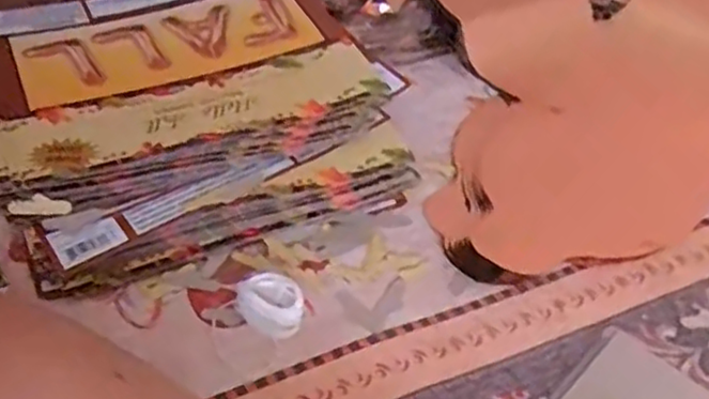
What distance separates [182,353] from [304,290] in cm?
6.5

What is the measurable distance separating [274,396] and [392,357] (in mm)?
57

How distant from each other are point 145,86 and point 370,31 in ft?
0.558

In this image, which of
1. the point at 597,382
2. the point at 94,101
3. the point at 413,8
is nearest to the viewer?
the point at 597,382

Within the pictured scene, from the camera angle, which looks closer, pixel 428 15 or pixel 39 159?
pixel 39 159

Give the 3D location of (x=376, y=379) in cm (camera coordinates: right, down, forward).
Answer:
(1.0, 8.0, 32.3)

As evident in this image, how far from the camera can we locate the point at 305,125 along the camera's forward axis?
1.249 ft

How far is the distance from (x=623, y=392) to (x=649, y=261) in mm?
87

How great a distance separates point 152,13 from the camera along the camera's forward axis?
0.433 metres

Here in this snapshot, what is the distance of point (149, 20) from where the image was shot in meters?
0.427

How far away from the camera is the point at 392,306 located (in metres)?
0.352

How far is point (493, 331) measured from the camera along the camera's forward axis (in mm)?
350

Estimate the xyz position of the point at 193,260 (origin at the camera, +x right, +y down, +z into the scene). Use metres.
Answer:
(-0.080, 0.030, 0.355)

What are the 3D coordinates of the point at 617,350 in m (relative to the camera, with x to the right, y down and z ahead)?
(0.120, 0.070, 0.347)

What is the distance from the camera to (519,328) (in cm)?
35.3

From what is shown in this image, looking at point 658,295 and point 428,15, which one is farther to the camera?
point 428,15

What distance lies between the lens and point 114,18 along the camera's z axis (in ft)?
1.391

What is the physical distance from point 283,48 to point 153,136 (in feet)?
0.327

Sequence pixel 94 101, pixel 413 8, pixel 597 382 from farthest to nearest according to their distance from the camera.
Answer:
pixel 413 8
pixel 94 101
pixel 597 382

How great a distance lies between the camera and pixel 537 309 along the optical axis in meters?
0.362

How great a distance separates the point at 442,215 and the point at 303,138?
85 millimetres

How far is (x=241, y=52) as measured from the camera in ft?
1.354

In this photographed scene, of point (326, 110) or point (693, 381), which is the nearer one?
point (693, 381)
